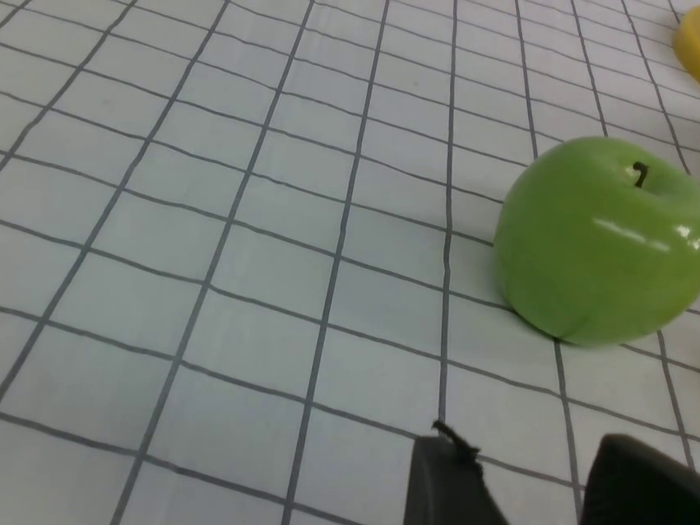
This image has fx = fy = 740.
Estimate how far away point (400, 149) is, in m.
0.382
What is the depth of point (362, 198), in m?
0.346
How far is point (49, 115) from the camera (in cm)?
33.8
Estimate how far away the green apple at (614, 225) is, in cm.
27.8
